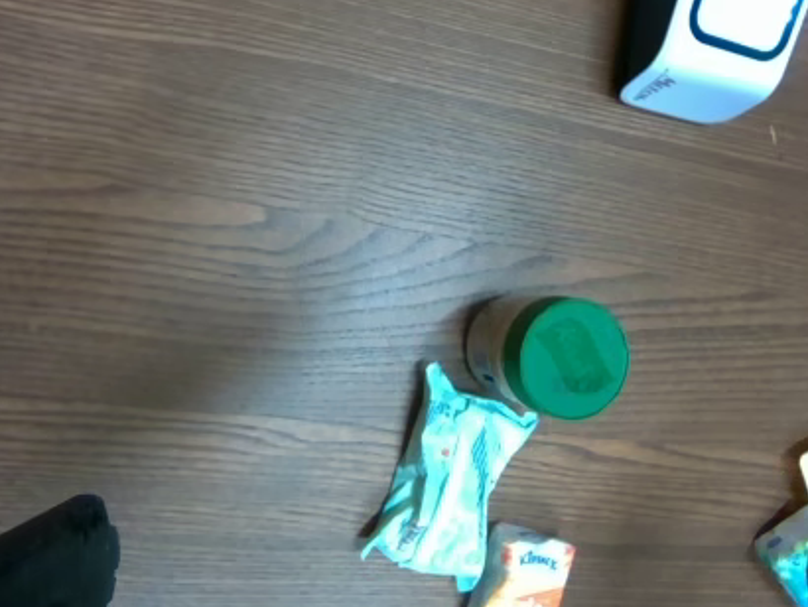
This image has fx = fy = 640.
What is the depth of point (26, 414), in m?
0.343
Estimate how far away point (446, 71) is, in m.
0.403
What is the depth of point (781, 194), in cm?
47.8
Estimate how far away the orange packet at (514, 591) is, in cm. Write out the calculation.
Actual span ≈ 5.2 cm
Opposite edges: (482, 581), (559, 605)
Apparent span = √((559 - 482)² + (605 - 581)²) = 81 px
Depth = focal length × actual span / apparent span = 640 × 5.2 / 81 = 41.1 cm
